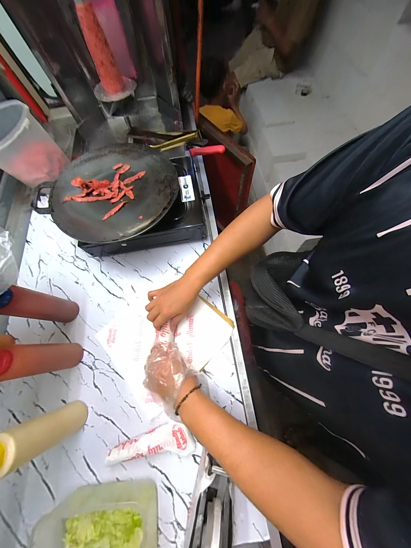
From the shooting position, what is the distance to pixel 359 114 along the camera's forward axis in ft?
3.640

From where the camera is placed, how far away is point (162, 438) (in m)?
0.375

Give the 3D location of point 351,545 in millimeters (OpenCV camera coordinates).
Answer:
(156, 292, 195)

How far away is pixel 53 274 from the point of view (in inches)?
21.90

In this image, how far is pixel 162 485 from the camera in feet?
1.206

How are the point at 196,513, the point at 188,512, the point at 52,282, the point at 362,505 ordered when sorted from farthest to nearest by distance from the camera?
the point at 52,282
the point at 188,512
the point at 196,513
the point at 362,505

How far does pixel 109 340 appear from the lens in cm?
47.4

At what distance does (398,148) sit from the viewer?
0.193 meters

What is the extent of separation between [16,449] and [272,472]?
38.2cm

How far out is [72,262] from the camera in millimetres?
566

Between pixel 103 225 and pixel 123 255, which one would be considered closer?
pixel 103 225

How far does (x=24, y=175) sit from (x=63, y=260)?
322 millimetres

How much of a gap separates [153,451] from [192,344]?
214mm

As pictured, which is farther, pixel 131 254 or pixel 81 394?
pixel 131 254

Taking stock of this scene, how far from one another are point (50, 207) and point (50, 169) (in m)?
0.270

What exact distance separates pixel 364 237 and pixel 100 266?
2.014ft

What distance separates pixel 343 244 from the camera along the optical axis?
0.744 ft

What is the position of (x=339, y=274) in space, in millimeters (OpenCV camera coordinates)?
(170, 0, 231)

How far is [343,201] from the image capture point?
248 millimetres

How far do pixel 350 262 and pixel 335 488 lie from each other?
0.296 m

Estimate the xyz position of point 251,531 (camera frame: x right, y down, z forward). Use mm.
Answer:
(87, 484, 343)

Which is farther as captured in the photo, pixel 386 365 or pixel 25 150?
pixel 25 150

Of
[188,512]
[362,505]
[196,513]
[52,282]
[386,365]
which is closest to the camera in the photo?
[386,365]
